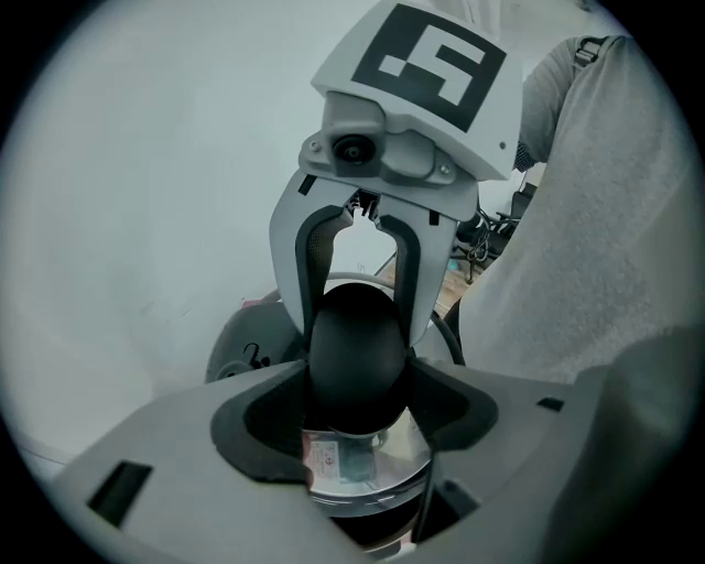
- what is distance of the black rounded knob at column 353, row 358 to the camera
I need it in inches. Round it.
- 3 in
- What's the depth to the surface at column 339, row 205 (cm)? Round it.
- 10 cm
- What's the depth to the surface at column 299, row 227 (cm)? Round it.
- 10 cm
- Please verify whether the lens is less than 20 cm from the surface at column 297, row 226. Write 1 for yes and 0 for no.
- 1
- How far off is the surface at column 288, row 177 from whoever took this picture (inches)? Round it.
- 19 in
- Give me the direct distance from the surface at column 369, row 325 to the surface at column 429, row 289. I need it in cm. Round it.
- 5 cm
